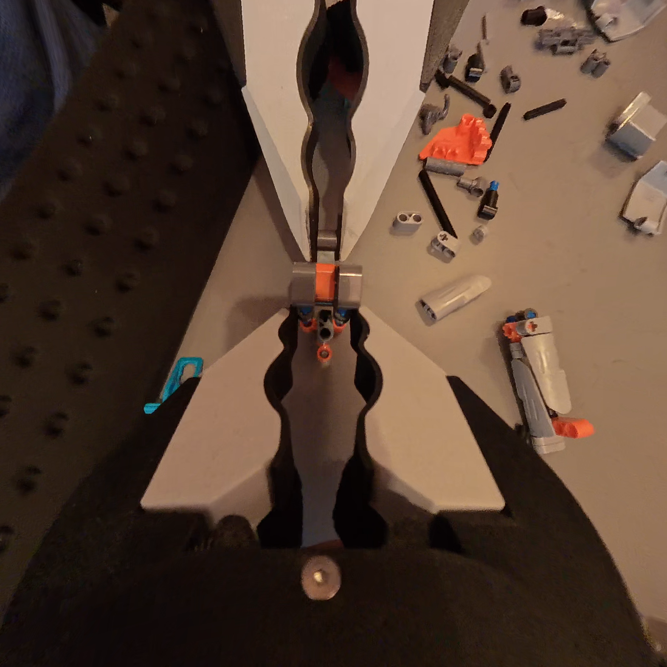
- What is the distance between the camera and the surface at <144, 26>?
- The distance from the camera to the surface at <144, 26> is 188 mm.
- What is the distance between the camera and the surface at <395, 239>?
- The distance from the camera to the surface at <395, 239> is 197 mm.
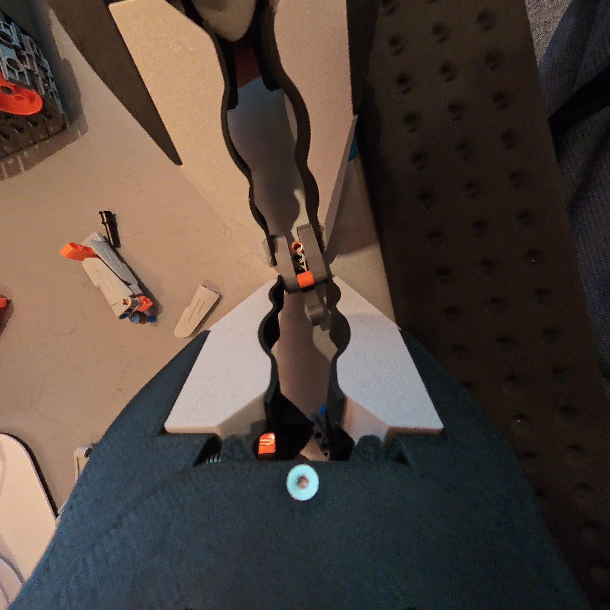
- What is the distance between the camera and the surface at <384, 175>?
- The distance from the camera to the surface at <384, 175> is 147 mm.
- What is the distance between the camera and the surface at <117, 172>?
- The distance from the camera to the surface at <117, 172> is 179 mm.
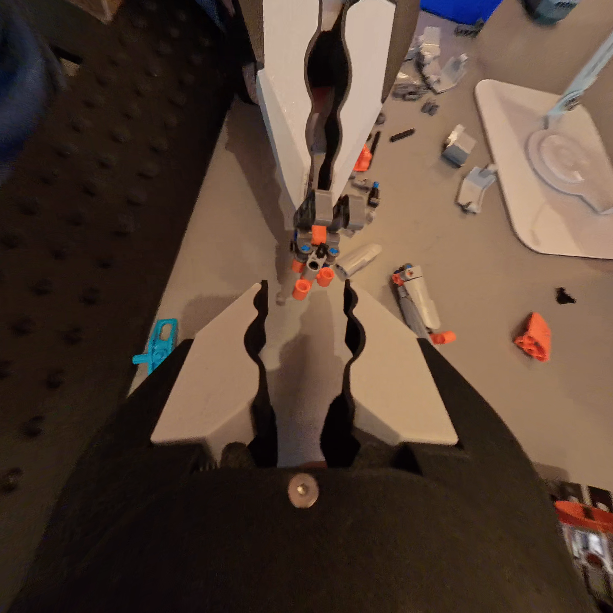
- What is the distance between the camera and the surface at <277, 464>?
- The distance from the camera to the surface at <277, 464> is 157 mm.
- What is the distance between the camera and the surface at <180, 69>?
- The distance from the camera to the surface at <180, 69> is 201 mm.
